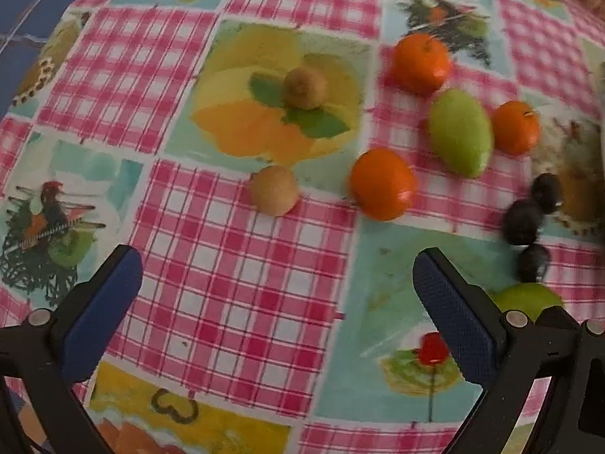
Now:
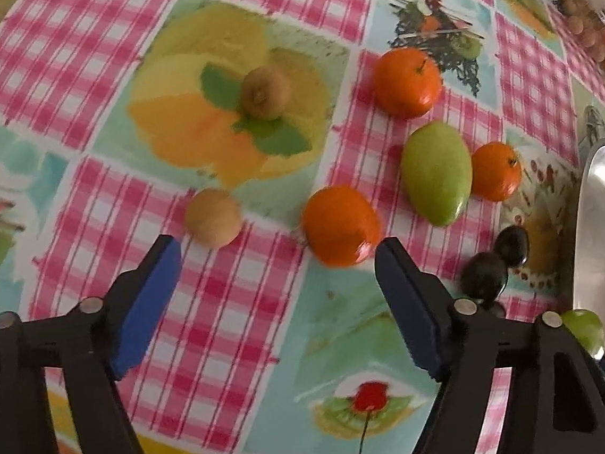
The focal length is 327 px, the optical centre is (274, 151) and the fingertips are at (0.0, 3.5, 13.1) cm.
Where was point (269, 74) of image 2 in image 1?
[305, 73]
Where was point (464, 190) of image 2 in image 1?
[485, 141]
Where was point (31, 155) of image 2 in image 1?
[108, 164]
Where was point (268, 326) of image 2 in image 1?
[331, 284]
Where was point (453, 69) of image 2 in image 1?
[464, 48]
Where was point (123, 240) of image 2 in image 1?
[197, 222]
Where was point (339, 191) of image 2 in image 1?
[378, 158]
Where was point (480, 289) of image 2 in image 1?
[519, 233]
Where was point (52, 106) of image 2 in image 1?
[123, 123]
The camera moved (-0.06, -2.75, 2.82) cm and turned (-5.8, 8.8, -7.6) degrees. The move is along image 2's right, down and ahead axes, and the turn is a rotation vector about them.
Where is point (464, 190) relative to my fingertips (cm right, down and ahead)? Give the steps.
Same point in image 1: (485, 141)
Lens distortion: noticeable, but triangulation still works here
Without the rotation = (485, 141) rotated by (5.8, -8.8, 7.6) degrees = (422, 133)
Disparity in y = 133 − 190 = -57 px
Pixels from centre = 133 − 151 = -18 px
Depth = (focal length × move down − pixels from centre × move ahead) ÷ disparity = (327 × (-2.75) − (-18) × 2.82) ÷ (-57) = (-899.25 − (-50.76)) ÷ (-57) = -848.49 ÷ (-57) = 14.9 cm
Right of the camera ≈ 9.9 cm
Down from the camera ≈ 2.0 cm
From the fingertips = (right, down, depth) − fingertips = (9.9, 2.0, 14.9) − (0.0, 3.5, 13.1) = (9.9, -1.5, 1.8) cm
Between the fingers? no
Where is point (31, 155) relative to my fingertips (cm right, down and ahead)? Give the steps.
Same point in image 1: (108, 164)
Lens distortion: noticeable, but triangulation still works here
Without the rotation = (108, 164) rotated by (5.8, -8.8, 7.6) degrees = (40, 103)
Disparity in y = 103 − 155 = -52 px
Pixels from centre = 103 − 151 = -48 px
Depth = (focal length × move down − pixels from centre × move ahead) ÷ disparity = (327 × (-2.75) − (-48) × 2.82) ÷ (-52) = (-899.25 − (-135.36)) ÷ (-52) = -763.89 ÷ (-52) = 14.7 cm
Right of the camera ≈ -13.7 cm
Down from the camera ≈ 0.2 cm
From the fingertips = (right, down, depth) − fingertips = (-13.7, 0.2, 14.7) − (0.0, 3.5, 13.1) = (-13.7, -3.3, 1.6) cm
Between the fingers? no
